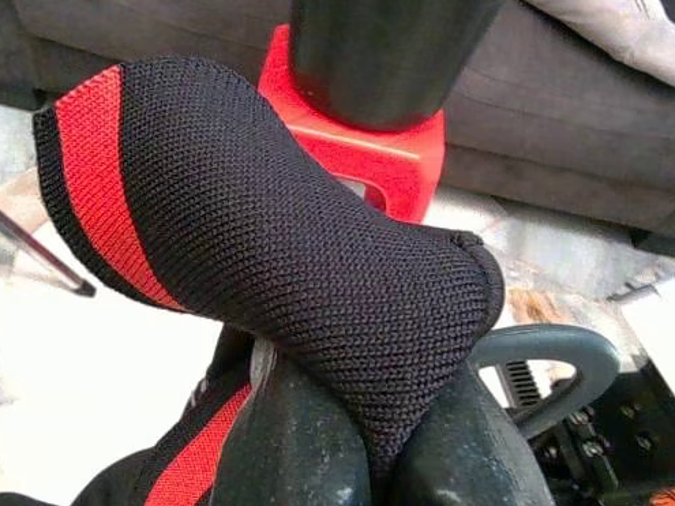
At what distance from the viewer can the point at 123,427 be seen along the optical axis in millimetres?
789

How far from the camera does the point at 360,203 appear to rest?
0.08 m

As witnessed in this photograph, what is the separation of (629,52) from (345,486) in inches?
40.40

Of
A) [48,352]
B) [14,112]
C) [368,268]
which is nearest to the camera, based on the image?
[368,268]

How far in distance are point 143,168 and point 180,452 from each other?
0.213ft

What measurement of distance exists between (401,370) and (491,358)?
44 millimetres

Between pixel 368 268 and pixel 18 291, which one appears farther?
pixel 18 291

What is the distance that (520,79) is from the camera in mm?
927

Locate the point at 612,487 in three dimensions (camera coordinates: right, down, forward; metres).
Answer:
(0.075, 0.064, 0.149)

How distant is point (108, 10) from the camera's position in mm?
874

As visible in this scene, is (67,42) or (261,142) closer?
(261,142)

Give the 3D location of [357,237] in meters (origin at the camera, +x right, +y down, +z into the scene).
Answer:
(0.003, -0.002, 0.072)

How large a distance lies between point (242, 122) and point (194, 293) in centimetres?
2.8

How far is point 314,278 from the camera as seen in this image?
67 millimetres

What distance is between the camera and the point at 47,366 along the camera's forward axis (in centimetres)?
80.6

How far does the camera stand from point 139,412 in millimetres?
808

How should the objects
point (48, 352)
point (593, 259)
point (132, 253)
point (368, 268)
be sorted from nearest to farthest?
1. point (368, 268)
2. point (132, 253)
3. point (48, 352)
4. point (593, 259)

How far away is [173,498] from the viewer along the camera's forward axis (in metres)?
0.11

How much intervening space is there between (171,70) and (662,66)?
1014mm

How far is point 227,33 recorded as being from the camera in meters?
0.91

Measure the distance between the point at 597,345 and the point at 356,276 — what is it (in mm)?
67

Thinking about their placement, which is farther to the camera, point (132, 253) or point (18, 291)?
point (18, 291)

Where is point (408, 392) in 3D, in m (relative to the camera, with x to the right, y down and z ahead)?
(0.008, 0.016, 0.061)
